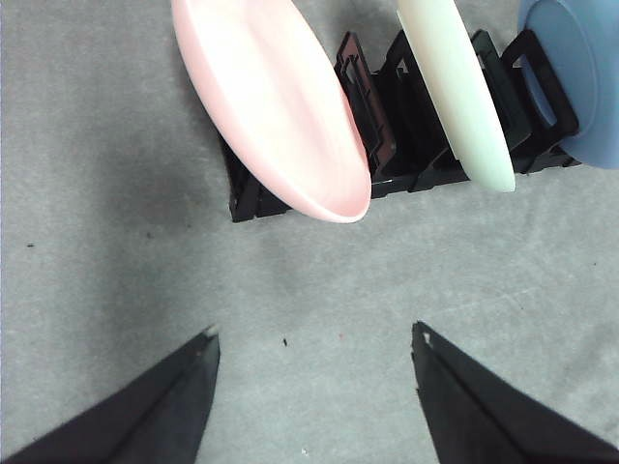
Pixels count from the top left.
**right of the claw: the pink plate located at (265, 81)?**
No.

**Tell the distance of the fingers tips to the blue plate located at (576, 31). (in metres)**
0.342 m.

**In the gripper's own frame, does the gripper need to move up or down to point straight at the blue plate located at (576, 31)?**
Up.

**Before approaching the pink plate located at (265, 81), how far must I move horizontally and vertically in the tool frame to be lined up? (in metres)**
Left by 0.033 m; up by 0.063 m.

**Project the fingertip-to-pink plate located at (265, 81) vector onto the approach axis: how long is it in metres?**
0.186 m.

